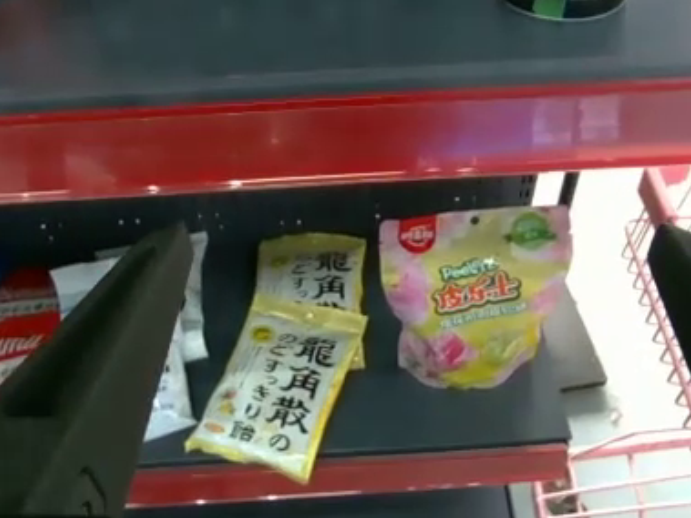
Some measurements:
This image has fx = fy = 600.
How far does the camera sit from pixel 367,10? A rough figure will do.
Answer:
~314 mm
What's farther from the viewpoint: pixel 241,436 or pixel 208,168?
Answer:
pixel 241,436
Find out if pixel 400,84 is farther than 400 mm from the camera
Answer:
no
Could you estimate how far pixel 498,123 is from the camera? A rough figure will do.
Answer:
~274 mm
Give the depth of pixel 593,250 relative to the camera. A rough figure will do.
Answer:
~1351 mm
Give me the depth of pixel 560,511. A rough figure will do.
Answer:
~944 mm
